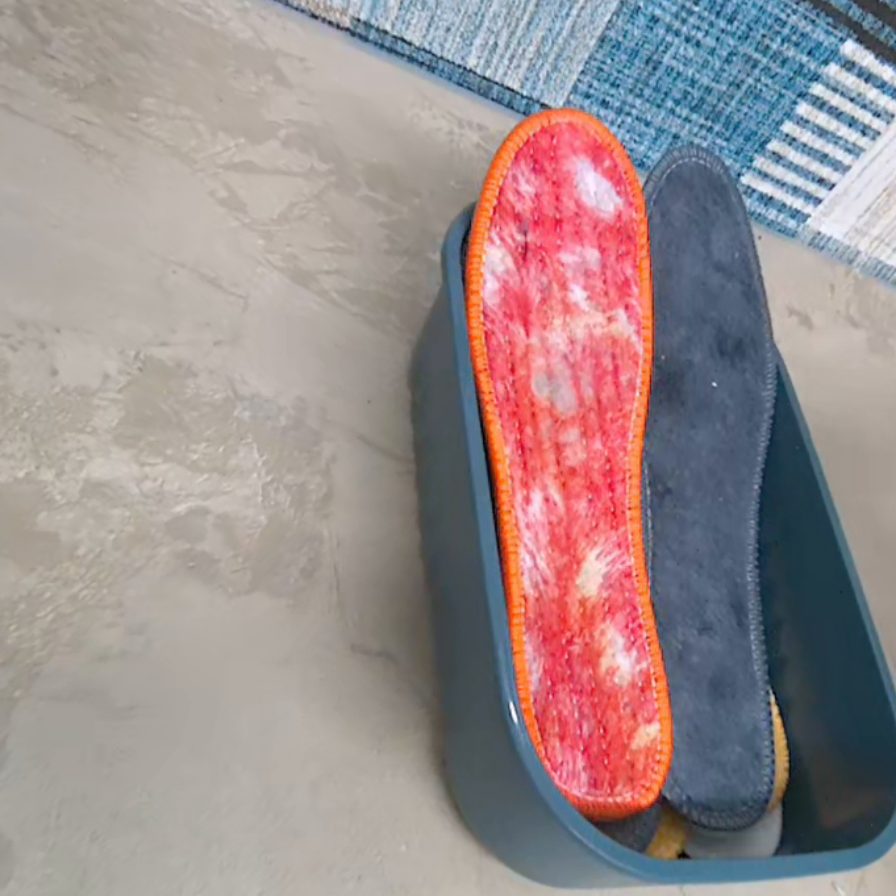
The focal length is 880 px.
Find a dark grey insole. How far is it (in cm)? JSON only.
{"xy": [712, 490], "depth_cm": 35.1}
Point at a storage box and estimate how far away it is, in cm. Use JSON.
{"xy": [465, 720], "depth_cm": 26.7}
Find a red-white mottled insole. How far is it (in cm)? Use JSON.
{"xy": [566, 490], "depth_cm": 30.0}
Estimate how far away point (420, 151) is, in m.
0.426
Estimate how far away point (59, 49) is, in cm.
34.3
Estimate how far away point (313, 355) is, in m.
0.337
